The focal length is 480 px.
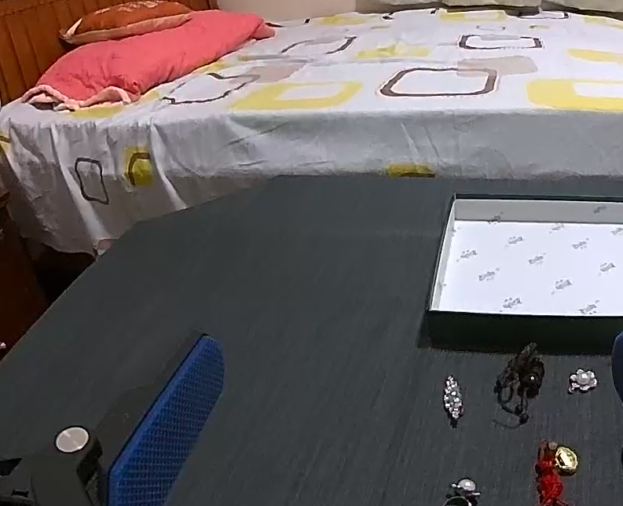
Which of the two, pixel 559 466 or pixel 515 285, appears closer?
pixel 559 466

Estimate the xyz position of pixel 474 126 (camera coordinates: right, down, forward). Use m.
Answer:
(0.249, -0.195, 0.695)

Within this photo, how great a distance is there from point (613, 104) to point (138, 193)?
3.039 ft

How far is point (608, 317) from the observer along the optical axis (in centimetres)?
33.0

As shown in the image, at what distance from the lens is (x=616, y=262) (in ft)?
1.418

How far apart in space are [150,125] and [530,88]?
746 millimetres

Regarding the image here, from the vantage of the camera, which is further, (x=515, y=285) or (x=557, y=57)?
(x=557, y=57)

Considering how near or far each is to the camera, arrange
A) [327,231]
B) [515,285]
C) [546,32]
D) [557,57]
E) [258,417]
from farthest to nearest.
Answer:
1. [546,32]
2. [557,57]
3. [327,231]
4. [515,285]
5. [258,417]

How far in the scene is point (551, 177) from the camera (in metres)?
0.662

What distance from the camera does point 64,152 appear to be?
1.037 m

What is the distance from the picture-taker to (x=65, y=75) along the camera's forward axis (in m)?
1.244

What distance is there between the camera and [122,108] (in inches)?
41.72

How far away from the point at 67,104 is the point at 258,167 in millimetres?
698

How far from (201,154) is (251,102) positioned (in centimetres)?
14.3

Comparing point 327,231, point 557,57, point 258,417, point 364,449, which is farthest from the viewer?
point 557,57

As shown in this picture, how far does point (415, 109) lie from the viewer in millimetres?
741

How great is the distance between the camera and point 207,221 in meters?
0.679

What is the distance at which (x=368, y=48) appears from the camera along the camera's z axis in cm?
126.1

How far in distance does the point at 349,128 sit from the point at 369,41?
730 mm

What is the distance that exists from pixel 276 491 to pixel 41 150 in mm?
1074

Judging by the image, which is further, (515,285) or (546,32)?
(546,32)

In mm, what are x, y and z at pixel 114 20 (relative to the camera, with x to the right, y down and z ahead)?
(-666, -699, 1316)

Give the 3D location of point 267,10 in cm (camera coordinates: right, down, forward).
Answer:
(-26.1, -116.4, 214.7)
